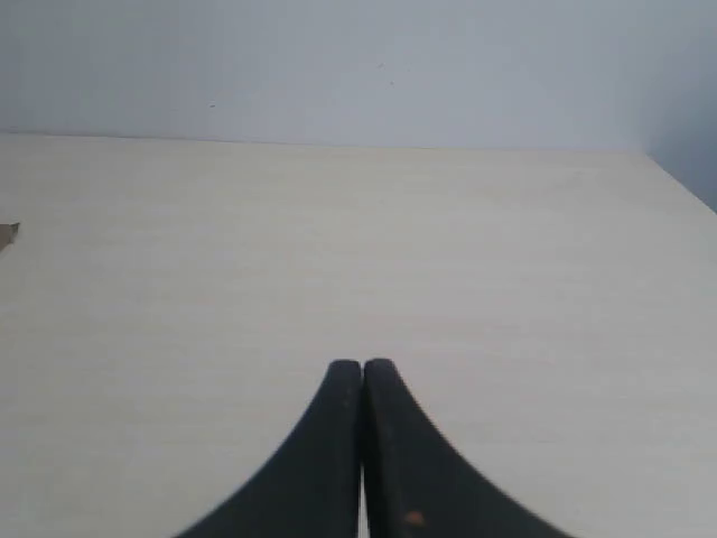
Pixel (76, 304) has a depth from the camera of 397 mm.
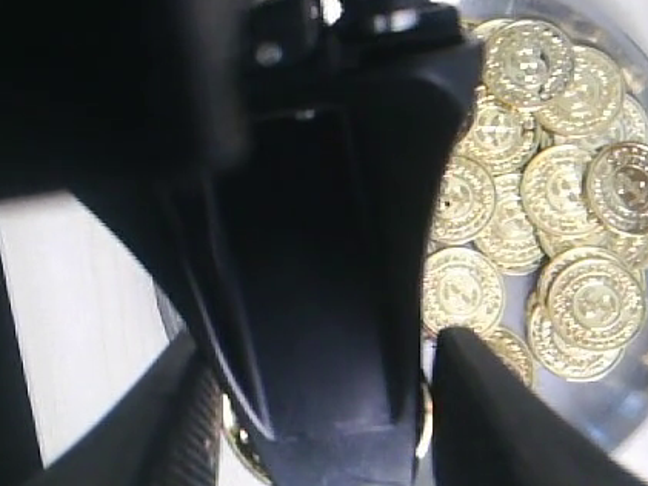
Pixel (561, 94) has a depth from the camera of 275 mm.
